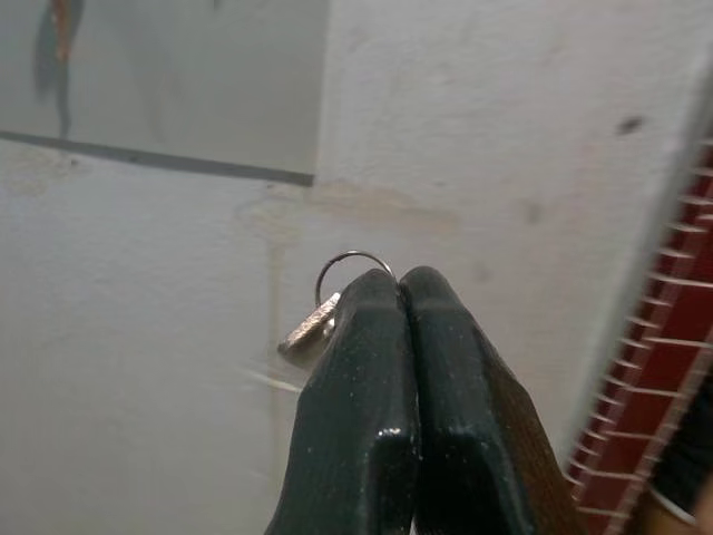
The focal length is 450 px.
Report the depth value at the point at (517, 270).
A) 0.63 m
B) 0.21 m
C) 0.37 m
Answer:
C
Report the depth value at the point at (430, 129).
A) 0.05 m
B) 0.17 m
C) 0.33 m
D) 0.09 m
Answer:
C
Report the depth value at the point at (671, 205).
A) 0.33 m
B) 0.70 m
Answer:
A
Report the depth value at the point at (437, 501).
A) 0.06 m
B) 0.03 m
Answer:
A
Report the depth value at the point at (163, 401).
A) 1.03 m
B) 0.48 m
C) 0.22 m
D) 2.24 m
Answer:
B
Report the depth value at the point at (235, 137).
A) 0.35 m
B) 0.71 m
Answer:
A
Say the depth of the point at (658, 17).
A) 0.55 m
B) 0.29 m
Answer:
B
how far is it the point at (671, 205) to the point at (437, 501)
A) 0.54 m
B) 0.36 m
Answer:
B
